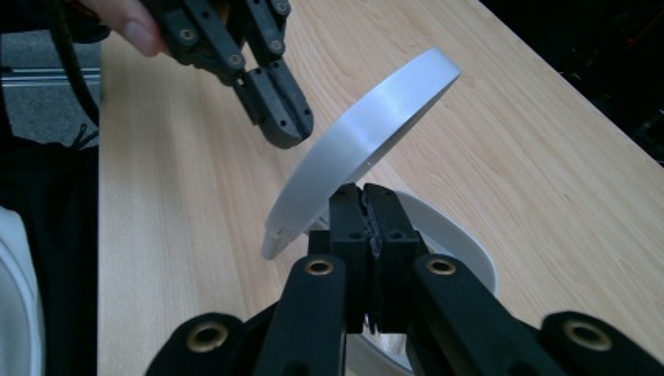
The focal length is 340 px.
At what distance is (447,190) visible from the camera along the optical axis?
0.322 m

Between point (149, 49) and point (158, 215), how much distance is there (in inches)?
4.76

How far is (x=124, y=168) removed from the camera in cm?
26.4

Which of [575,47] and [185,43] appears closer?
[185,43]

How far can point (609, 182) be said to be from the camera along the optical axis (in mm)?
380

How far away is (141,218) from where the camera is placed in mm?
243

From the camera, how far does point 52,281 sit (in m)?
0.251

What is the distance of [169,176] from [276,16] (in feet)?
0.502

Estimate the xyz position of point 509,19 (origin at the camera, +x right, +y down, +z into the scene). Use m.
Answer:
(0.839, -0.791, 1.590)

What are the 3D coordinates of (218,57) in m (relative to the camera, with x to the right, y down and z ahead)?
(-0.056, -0.065, 0.170)

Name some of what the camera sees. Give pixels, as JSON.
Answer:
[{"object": "lid", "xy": [368, 133]}]

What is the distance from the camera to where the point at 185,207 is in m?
0.256

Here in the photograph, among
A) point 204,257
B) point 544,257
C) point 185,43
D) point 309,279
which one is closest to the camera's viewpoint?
point 309,279

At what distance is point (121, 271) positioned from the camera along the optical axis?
219 mm

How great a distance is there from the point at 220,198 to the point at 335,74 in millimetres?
212

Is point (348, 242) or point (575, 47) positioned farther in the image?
point (575, 47)

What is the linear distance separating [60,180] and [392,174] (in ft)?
0.985

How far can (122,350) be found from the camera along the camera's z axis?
0.195 meters
